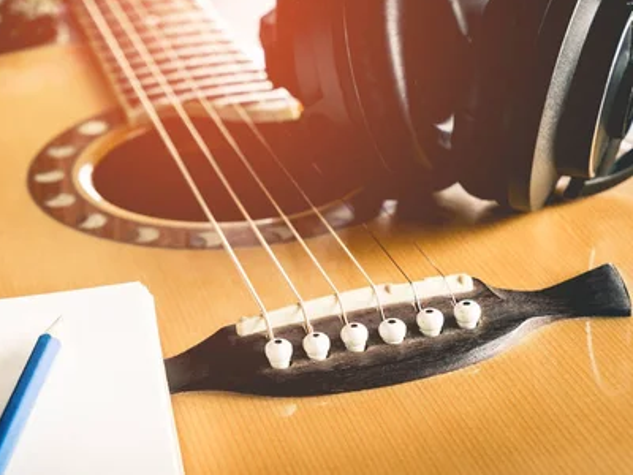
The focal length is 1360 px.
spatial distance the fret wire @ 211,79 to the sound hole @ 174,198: 6.6 cm
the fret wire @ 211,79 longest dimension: 5.8 cm
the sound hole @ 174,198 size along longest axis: 10.1 cm
